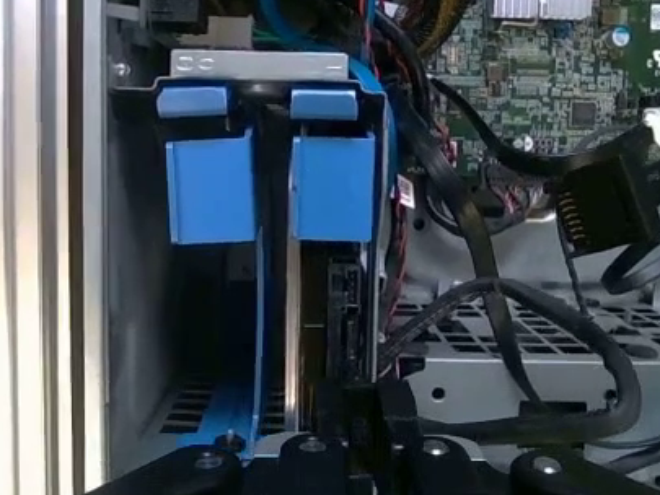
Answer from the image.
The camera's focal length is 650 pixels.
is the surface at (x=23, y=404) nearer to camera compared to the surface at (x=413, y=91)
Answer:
no
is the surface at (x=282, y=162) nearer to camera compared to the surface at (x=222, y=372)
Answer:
yes
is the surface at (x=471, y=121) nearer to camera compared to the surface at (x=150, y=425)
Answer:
no
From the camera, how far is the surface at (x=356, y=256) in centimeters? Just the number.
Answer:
16.9
